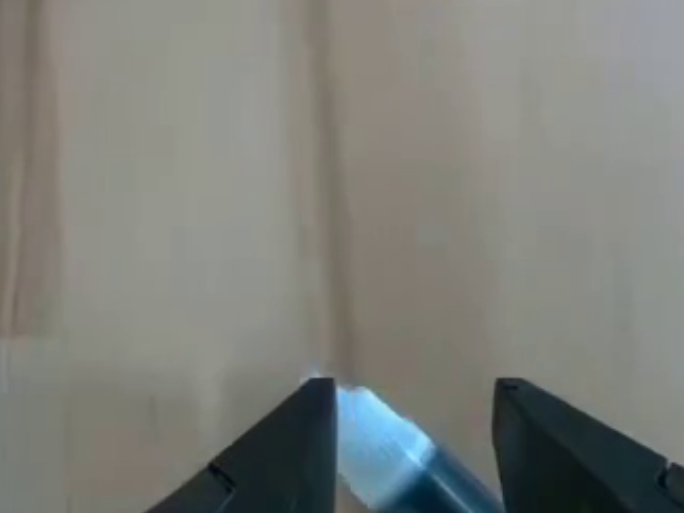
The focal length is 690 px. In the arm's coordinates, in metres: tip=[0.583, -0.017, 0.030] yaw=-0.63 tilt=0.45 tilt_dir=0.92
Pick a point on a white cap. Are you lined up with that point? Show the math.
White cap: pixel (376, 444)
Where the gripper would land: (415, 406)
Offset right in the image ≈ -0.007 m
Offset up in the image ≈ -0.007 m
Image right, in the arm's axes = (cos(yaw), sin(yaw)) = (cos(-0.63), sin(-0.63)) = (0.808, -0.589)
Image up, in the arm's axes = (-sin(yaw), cos(yaw)) = (0.589, 0.808)
Move = offset right * image right + offset up * image up = -0.007 * (0.808, -0.589) + (-0.007) * (0.589, 0.808) = (-0.010, -0.002) m
Target = tip + move = (0.583, -0.017) + (-0.010, -0.002) = (0.573, -0.019) m
Distance to move = sqrt((-0.010)^2 + (-0.002)^2) = 0.010 m
Lined up (within 0.02 m)? 0.010 < 0.02, so yes
